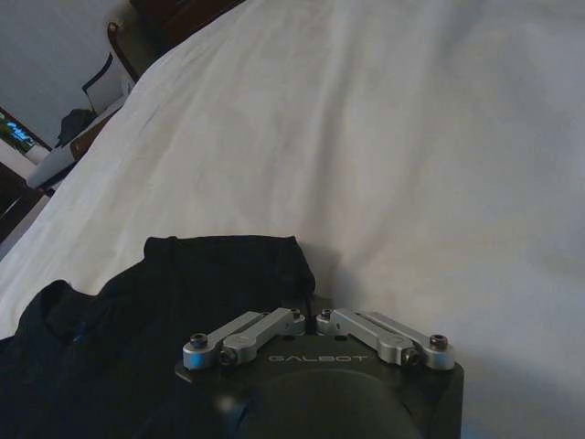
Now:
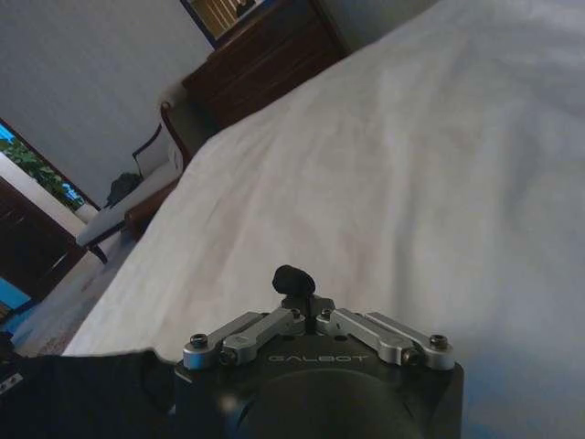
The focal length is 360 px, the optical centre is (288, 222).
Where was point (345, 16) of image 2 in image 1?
out of view
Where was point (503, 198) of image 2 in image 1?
[443, 46]
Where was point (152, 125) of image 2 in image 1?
[102, 55]
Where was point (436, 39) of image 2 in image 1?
out of view
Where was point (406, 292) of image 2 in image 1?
[333, 154]
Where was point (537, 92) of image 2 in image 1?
out of view
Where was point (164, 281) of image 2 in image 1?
[96, 190]
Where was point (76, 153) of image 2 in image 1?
[16, 85]
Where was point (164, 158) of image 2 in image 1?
[119, 92]
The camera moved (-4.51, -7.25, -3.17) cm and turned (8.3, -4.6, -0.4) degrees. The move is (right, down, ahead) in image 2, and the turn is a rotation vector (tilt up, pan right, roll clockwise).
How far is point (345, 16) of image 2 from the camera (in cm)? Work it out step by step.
Same point in image 1: out of view, so can't triangulate
Depth by eye ≈ 277.2 cm
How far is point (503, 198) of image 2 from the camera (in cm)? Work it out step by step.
Same point in image 1: (443, 46)
Lens distortion: small
With the camera's turn undone = (443, 46) rotated by (-8.3, 4.6, 0.4) degrees = (469, 103)
Parallax in y = 103 - 198 = -95 px
Pixels from centre = 103 - 222 = -119 px
Depth = (focal length × move down - pixels from centre × move ahead) / parallax = (360 × (-7.25) - (-119) × (-3.17)) / (-95) = (-2610 - 377.23) / (-95) = -2987.23 / (-95) = 31.4 cm
